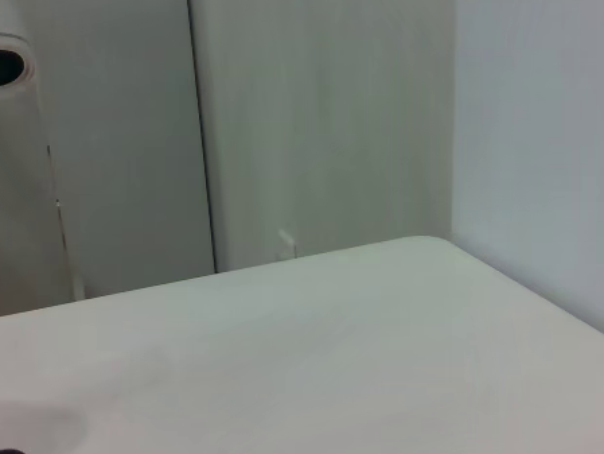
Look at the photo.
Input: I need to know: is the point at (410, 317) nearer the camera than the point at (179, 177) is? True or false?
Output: True.
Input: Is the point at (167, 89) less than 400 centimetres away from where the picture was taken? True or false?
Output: True.
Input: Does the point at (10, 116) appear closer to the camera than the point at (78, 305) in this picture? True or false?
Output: False.
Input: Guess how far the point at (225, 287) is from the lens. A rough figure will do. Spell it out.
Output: Sixty-eight centimetres.
